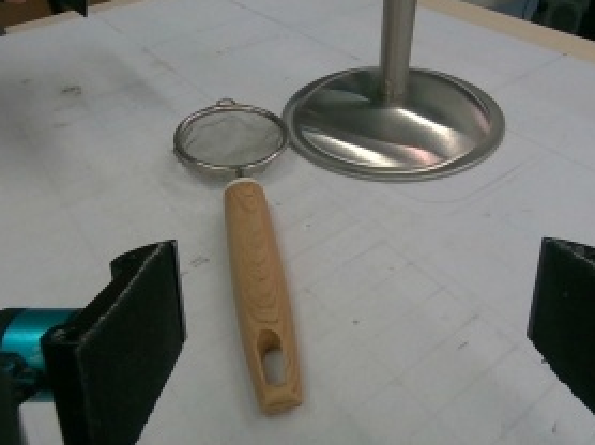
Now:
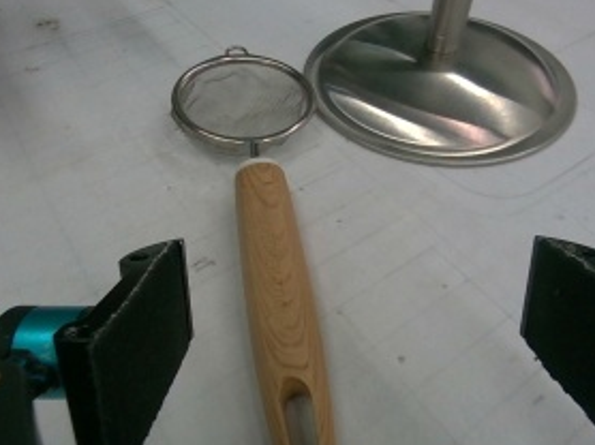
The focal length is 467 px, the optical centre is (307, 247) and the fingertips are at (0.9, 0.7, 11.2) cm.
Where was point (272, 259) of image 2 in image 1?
[251, 249]
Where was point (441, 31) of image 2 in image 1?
[389, 78]
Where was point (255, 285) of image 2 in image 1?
[239, 268]
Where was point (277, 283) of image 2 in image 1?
[255, 265]
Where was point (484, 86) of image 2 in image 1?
[428, 118]
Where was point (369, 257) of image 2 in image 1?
[332, 250]
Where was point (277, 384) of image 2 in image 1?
[254, 335]
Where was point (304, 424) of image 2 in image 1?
[277, 368]
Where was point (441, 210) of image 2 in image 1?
[391, 214]
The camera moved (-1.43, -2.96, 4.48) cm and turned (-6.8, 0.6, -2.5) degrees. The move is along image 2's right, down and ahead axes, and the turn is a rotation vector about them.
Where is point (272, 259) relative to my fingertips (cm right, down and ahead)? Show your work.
Match in image 1: (251, 249)
Lens distortion: small
Without the rotation = (251, 249) rotated by (6.8, -0.6, 2.5) degrees = (247, 191)
Shift in y = 191 − 259 = -68 px
Pixels from centre = 191 − 247 = -56 px
Depth = (focal length × move down − pixels from centre × move ahead) / shift = (467 × (-2.96) − (-56) × 4.48) / (-68) = (-1382.32 − (-250.88)) / (-68) = -1131.44 / (-68) = 16.6 cm
Right of the camera = (x − centre x) × depth / focal length = (272 − 307) × 16.6 / 467 = -1.2 cm
Down from the camera = (y − centre y) × depth / focal length = (259 − 247) × 16.6 / 467 = 0.4 cm
From the fingertips = (right, down, depth) − fingertips = (-1.2, 0.4, 16.6) − (0.9, 0.7, 11.2) = (-2.1, -0.3, 5.4) cm
Would closing now pinch that exact spot? no
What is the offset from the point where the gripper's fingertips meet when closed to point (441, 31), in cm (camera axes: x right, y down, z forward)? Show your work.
Match in image 1: (389, 78)
Lens distortion: small
Without the rotation = (389, 78) rotated by (6.8, -0.6, 2.5) degrees = (397, 17)
Shift in x = 397 − 441 = -44 px
Pixels from centre = 397 − 307 = 90 px
Depth = (focal length × move right − pixels from centre × move ahead) / shift = (467 × (-1.43) − 90 × 4.48) / (-44) = (-667.81 − 403.2) / (-44) = -1071.01 / (-44) = 24.3 cm
Right of the camera ≈ 7.1 cm
Down from the camera ≈ -11.4 cm
From the fingertips = (right, down, depth) − fingertips = (7.1, -11.4, 24.3) − (0.9, 0.7, 11.2) = (6.2, -12.1, 13.1) cm
Would closing now pinch that exact spot? no
